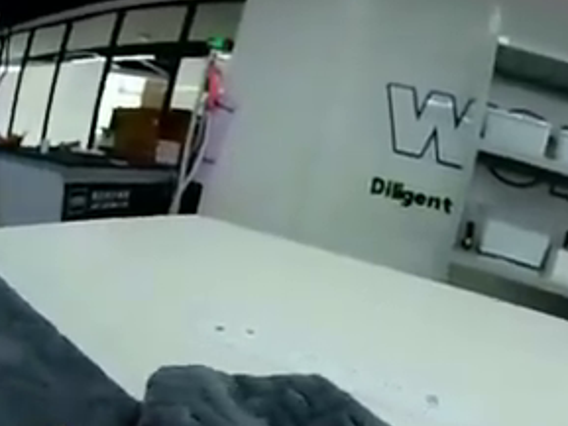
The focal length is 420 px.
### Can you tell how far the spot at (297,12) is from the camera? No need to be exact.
Approximately 104 in.

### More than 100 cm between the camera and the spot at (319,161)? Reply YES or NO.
YES

